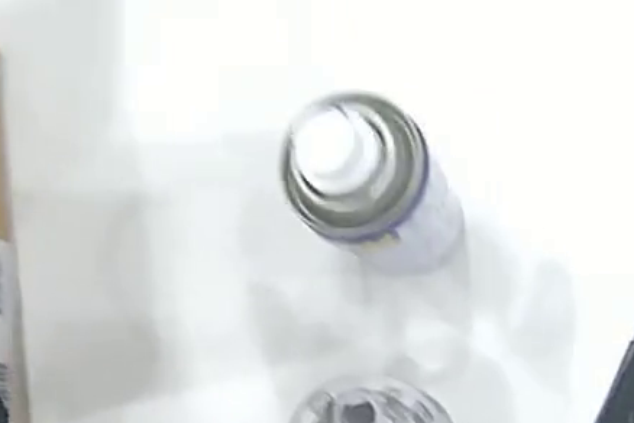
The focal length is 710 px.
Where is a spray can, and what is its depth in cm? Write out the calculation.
Position in the image: (361, 177)
Opposite edges: (305, 221), (430, 155)
Size in the image = sqrt((430 - 305)^2 + (221 - 155)^2) = 141 px
Actual size ≈ 4.1 cm
Distance = focal length * actual size / size in the image = 710 * 4.1 / 141 = 20.6 cm
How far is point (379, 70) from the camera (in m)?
0.310
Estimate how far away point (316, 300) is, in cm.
30.3
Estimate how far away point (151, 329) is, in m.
0.325
